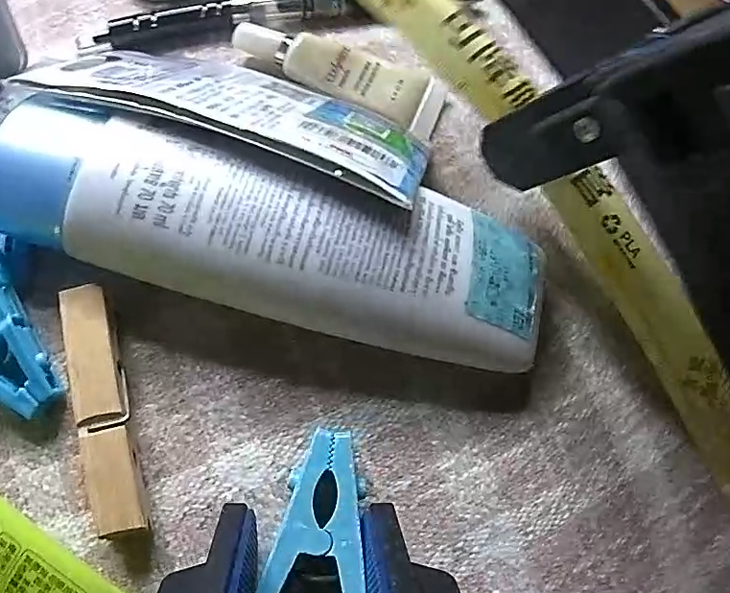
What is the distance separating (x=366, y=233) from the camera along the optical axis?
141 mm

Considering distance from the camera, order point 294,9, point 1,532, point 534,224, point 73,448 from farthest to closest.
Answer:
1. point 294,9
2. point 534,224
3. point 73,448
4. point 1,532

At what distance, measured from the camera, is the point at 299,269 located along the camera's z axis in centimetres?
13.8

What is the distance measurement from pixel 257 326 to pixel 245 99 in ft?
0.205

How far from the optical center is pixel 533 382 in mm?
158

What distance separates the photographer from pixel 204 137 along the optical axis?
0.140 m

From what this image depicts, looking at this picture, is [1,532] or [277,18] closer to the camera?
[1,532]

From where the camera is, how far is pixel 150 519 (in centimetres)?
12.7

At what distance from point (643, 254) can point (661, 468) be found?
6.2cm

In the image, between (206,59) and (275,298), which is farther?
(206,59)

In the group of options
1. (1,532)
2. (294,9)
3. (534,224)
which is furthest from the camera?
(294,9)

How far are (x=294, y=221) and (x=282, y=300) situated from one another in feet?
0.063

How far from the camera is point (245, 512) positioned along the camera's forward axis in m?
0.112

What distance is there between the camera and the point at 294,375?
0.149 meters

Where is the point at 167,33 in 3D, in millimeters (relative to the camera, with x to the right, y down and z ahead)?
(-68, -97, 190)

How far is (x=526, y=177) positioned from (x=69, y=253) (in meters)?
0.118

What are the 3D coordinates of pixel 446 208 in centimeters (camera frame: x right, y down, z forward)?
(2.1, -2.3, 15.2)

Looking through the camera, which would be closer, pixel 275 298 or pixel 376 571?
pixel 376 571

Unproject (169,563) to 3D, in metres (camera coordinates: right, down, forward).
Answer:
(-0.046, 0.063, 0.125)

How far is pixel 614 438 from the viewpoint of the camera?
155 millimetres

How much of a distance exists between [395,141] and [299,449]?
93mm

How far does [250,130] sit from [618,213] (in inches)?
3.98

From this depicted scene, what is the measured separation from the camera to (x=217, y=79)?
0.162m
